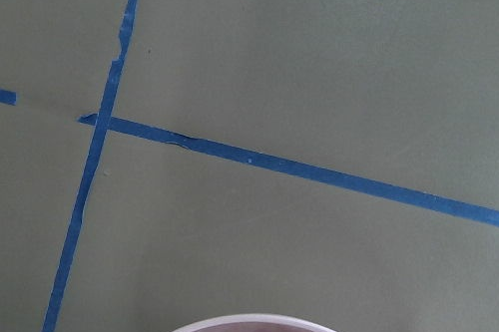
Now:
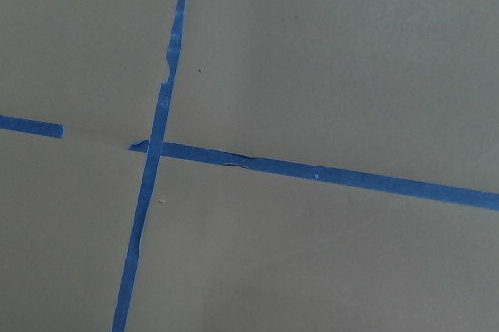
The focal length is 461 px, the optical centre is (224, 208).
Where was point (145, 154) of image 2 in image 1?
[93, 127]
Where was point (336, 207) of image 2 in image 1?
[265, 190]
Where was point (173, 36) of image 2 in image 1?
[126, 16]
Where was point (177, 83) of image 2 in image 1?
[127, 61]
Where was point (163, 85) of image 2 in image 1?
[114, 62]
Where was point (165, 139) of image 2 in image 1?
[113, 114]
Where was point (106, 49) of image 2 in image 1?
[61, 22]
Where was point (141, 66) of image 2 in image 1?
[94, 42]
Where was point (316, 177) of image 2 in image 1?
[249, 161]
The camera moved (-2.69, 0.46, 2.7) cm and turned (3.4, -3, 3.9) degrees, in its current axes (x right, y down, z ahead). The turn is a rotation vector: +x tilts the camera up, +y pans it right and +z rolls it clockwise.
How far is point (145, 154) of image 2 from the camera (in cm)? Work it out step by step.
In image 1: (93, 127)
Lens distortion: small
Corrected for the turn = (93, 127) rotated by (-3.4, 3, -3.9) degrees = (116, 164)
Disparity in x = 116 − 145 = -29 px
Pixels from centre = 116 − 224 = -108 px
Depth = (focal length × move right − pixels from centre × move ahead) ÷ disparity = (461 × (-2.69) − (-108) × 2.7) ÷ (-29) = (-1240.09 − (-291.6)) ÷ (-29) = -948.49 ÷ (-29) = 32.7 cm
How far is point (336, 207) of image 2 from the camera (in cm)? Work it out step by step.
In image 1: (265, 190)
Lens distortion: small
Corrected for the turn = (265, 190) rotated by (-3.4, 3, -3.9) degrees = (289, 214)
Disparity in x = 289 − 336 = -47 px
Pixels from centre = 289 − 224 = 65 px
Depth = (focal length × move right − pixels from centre × move ahead) ÷ disparity = (461 × (-2.69) − 65 × 2.7) ÷ (-47) = (-1240.09 − 175.5) ÷ (-47) = -1415.59 ÷ (-47) = 30.1 cm
